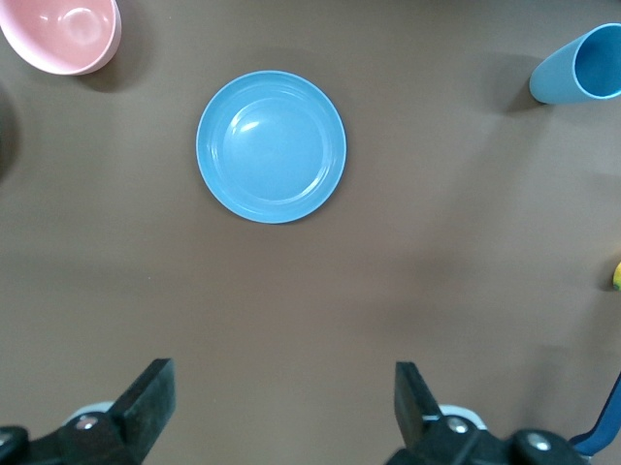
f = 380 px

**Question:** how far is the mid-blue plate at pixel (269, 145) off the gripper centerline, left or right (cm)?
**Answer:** left by 4.4

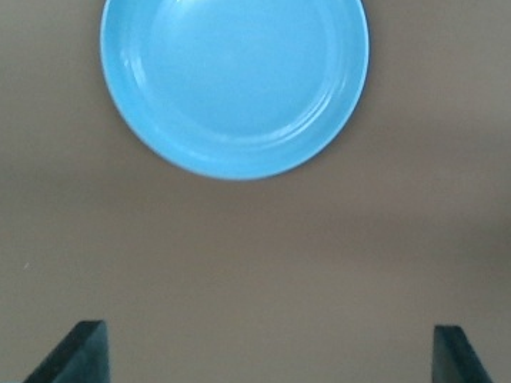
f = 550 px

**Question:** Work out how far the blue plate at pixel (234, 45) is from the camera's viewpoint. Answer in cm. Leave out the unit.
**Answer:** 42.9

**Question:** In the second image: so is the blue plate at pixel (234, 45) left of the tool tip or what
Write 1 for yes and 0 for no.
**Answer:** 1

